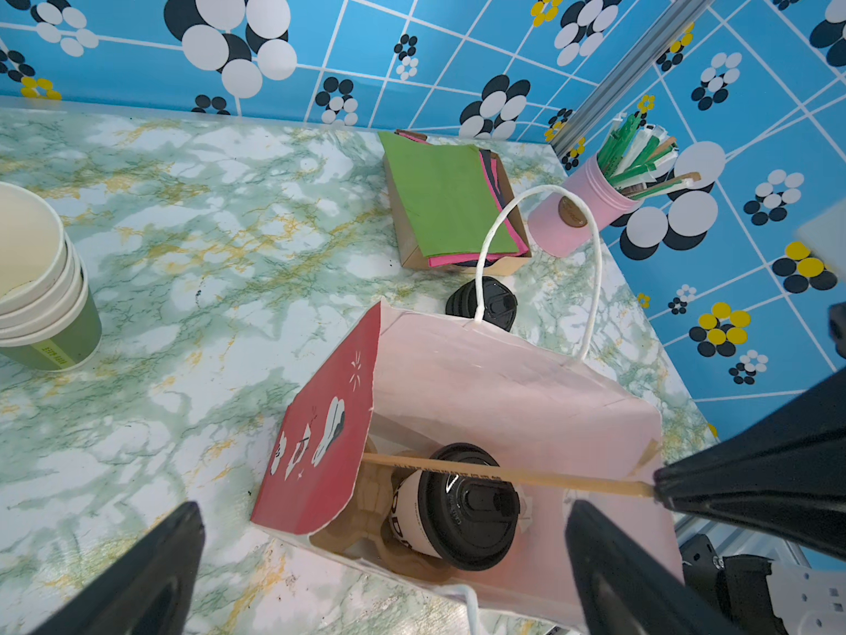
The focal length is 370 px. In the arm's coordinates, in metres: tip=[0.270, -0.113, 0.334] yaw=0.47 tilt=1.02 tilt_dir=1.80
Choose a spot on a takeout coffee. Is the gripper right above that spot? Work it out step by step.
Takeout coffee: at (461, 511)
Going straight down, the gripper lands at: (308, 524)
Offset right in the image ~ 0.141 m
Offset up in the image ~ 0.009 m
Image right, in the arm's axes = (cos(yaw), sin(yaw)) = (cos(0.47), sin(0.47)) = (0.892, 0.453)
Image up, in the arm's axes = (-sin(yaw), cos(yaw)) = (-0.453, 0.892)
Move = offset right * image right + offset up * image up = 0.141 * (0.892, 0.453) + 0.009 * (-0.453, 0.892) = (0.122, 0.072) m
Target = tip + move = (0.270, -0.113) + (0.122, 0.072) = (0.392, -0.041) m
Distance to move = sqrt(0.122**2 + 0.072**2) = 0.142 m
Lined up (within 0.02 m)? 0.142 >= 0.02, so no
